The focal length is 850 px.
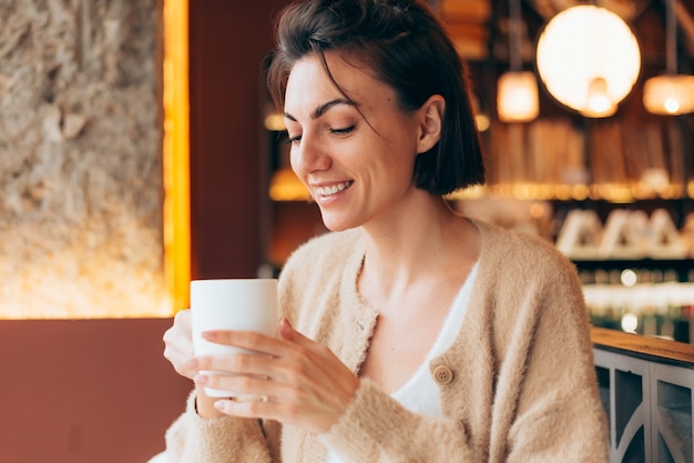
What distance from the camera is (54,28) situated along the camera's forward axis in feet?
6.08

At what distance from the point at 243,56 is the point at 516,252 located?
3.30 meters

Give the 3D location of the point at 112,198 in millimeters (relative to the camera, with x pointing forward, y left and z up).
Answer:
(1898, 523, 74)

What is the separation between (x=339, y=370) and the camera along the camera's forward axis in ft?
3.35

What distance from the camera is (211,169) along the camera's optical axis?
170 inches

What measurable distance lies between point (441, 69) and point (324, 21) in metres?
0.19

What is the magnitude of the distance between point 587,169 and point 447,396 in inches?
163

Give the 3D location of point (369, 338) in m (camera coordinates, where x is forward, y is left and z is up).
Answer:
(1.35, -0.04, -0.17)

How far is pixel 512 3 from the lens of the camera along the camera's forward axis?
5.20 meters

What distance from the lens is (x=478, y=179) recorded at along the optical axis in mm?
1427

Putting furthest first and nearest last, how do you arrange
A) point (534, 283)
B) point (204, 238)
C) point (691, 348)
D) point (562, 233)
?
point (562, 233) → point (204, 238) → point (691, 348) → point (534, 283)

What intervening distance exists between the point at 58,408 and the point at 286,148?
2913 mm

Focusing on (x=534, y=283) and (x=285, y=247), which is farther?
(x=285, y=247)

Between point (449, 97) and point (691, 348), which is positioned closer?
point (449, 97)

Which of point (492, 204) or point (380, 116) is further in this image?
point (492, 204)

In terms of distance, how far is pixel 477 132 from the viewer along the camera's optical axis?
139 cm

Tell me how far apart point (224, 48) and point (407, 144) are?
3.20 m

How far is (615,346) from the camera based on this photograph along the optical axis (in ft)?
5.21

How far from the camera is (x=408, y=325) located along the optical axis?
1.34m

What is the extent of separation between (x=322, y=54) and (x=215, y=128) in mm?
3162

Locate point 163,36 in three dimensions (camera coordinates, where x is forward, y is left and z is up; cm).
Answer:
(196, 42, 45)

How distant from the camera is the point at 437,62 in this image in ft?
4.23

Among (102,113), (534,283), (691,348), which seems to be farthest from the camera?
(102,113)
